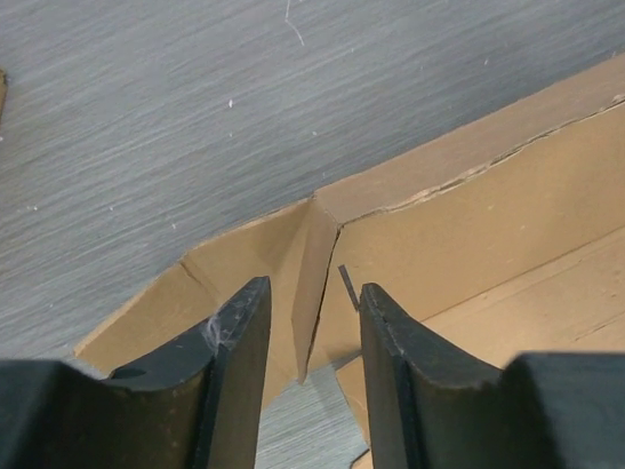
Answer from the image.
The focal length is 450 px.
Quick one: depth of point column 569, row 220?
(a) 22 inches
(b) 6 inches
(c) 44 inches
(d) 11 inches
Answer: d
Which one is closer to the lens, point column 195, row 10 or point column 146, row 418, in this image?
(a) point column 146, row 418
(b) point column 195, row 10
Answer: a
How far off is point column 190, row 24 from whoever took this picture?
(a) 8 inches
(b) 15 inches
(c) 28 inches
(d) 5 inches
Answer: b
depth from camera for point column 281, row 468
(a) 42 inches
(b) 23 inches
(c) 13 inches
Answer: c
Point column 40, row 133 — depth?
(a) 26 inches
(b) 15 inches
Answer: b
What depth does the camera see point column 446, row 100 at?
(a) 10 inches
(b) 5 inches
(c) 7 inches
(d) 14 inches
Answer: d
